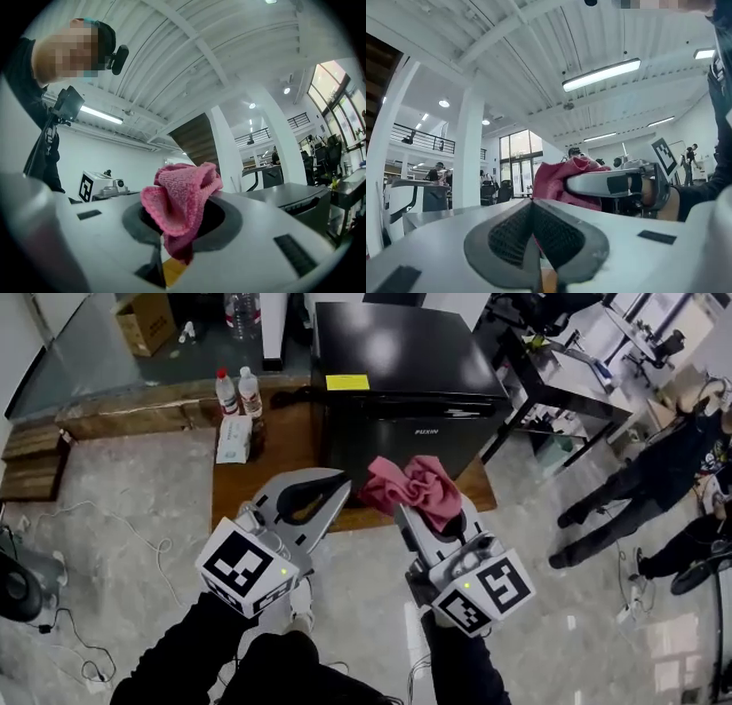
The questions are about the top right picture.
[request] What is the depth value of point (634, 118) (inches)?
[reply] 148.4 in
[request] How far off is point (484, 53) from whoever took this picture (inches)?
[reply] 46.8 in
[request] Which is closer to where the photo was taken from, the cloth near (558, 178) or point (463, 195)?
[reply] The cloth near (558, 178)
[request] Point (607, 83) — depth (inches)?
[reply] 84.6 in
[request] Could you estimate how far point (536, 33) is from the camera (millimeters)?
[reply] 1106 mm
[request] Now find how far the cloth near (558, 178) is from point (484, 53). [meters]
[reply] 1.855 m
